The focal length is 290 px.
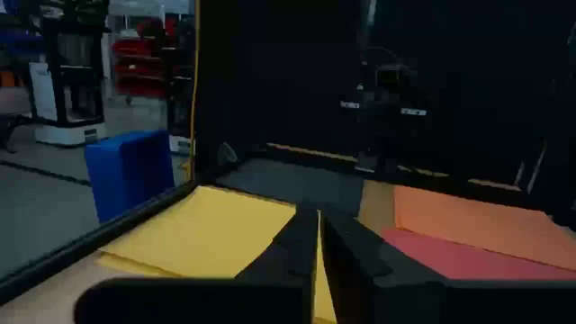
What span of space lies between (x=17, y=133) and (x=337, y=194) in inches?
147.49

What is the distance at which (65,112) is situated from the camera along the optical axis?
2605 mm

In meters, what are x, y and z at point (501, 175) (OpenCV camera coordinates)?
(0.619, 0.028, 0.845)

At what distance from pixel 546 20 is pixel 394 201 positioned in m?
0.637

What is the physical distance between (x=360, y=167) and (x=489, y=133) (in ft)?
1.314

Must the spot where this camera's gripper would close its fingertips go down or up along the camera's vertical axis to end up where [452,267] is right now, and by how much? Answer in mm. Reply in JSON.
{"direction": "down", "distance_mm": 134}

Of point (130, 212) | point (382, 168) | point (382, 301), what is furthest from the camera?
point (382, 168)

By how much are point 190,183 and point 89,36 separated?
2.772 m

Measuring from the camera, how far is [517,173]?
833 mm

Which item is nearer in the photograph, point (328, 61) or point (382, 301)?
point (382, 301)

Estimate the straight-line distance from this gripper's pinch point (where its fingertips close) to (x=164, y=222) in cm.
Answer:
42.0

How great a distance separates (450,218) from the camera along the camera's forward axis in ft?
1.967

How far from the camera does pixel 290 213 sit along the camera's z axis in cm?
53.6

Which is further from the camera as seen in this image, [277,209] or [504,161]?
[504,161]

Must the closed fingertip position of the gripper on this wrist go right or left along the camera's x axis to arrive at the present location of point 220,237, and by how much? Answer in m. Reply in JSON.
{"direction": "left", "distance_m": 0.117}

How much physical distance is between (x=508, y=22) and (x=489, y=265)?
68.5 centimetres

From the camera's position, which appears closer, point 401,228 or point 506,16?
point 401,228

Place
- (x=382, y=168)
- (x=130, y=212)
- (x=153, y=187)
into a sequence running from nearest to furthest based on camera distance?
(x=130, y=212), (x=382, y=168), (x=153, y=187)

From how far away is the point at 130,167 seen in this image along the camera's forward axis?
1.435 meters

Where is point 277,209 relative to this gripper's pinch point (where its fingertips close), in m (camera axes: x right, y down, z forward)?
(-0.034, 0.063, 0.440)

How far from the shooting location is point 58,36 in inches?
93.73

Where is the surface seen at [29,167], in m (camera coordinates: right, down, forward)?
(-2.047, 0.018, 2.257)

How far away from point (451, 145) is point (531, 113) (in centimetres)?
21.2

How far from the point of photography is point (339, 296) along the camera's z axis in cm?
8.0

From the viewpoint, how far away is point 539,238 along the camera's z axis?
55.0 centimetres

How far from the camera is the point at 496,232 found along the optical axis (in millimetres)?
560

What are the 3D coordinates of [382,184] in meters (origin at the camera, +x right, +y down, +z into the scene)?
(0.239, 0.048, 0.753)
